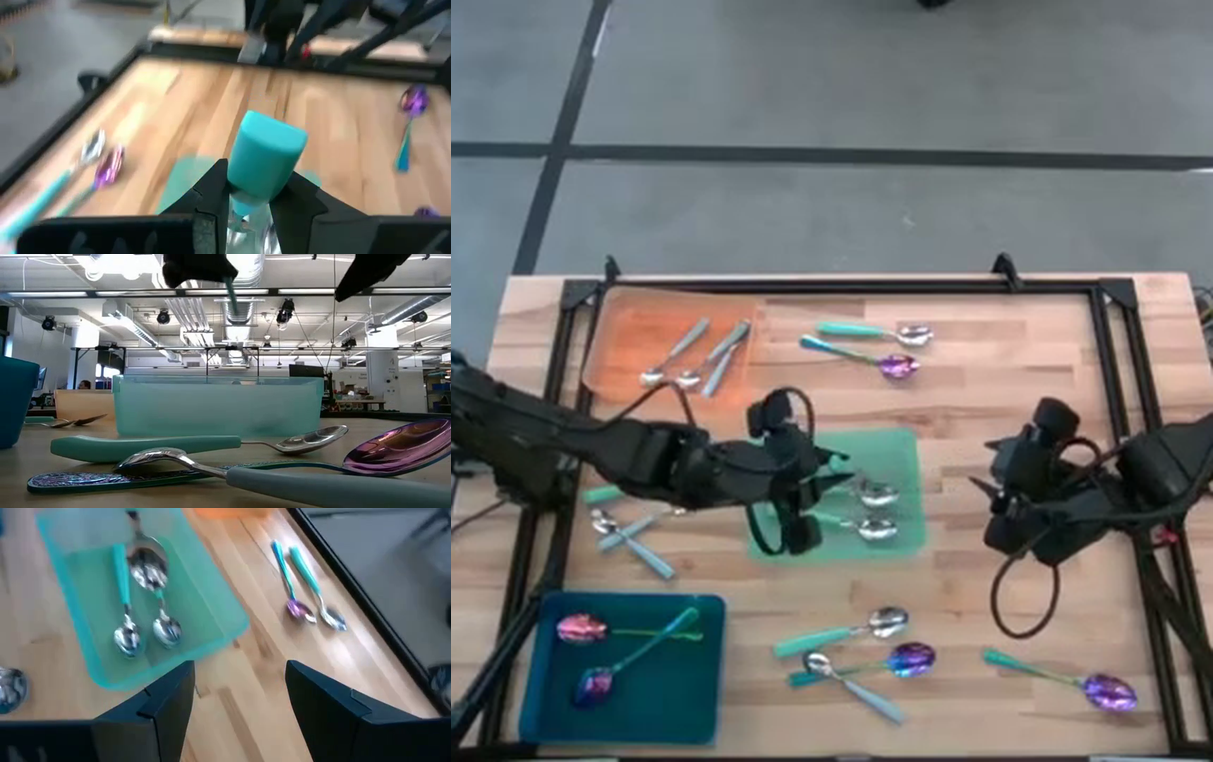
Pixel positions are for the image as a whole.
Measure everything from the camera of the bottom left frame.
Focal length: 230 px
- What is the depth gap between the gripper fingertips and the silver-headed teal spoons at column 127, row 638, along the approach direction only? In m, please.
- I'd say 0.179 m.
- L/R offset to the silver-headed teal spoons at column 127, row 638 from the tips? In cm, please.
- It comes to 13.6 cm to the left.
